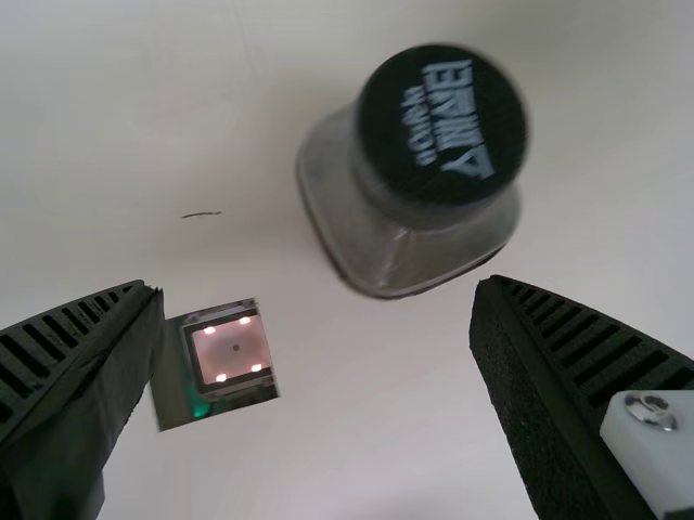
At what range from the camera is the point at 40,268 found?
246 millimetres

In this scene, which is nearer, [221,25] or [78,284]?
[78,284]

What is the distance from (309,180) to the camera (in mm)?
255

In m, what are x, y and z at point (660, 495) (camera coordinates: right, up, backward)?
(0.041, -0.032, -0.055)

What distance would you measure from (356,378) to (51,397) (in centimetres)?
18.9

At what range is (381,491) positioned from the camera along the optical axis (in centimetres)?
23.8

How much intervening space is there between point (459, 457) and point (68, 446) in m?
0.222

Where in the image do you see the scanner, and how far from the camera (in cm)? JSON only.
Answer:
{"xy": [233, 349], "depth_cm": 24.4}

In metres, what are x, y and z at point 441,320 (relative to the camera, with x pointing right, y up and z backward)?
(0.056, -0.040, -0.250)

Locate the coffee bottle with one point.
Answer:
(418,179)

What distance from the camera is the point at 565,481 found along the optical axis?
67 millimetres

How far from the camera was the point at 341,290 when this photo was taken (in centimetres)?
25.0

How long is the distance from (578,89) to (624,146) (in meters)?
0.047

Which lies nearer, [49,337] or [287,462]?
[49,337]

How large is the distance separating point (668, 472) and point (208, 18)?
0.999 feet

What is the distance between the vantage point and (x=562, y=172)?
0.862ft

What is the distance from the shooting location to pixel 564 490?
68mm

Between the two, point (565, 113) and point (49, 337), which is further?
point (565, 113)

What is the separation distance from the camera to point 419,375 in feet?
0.807
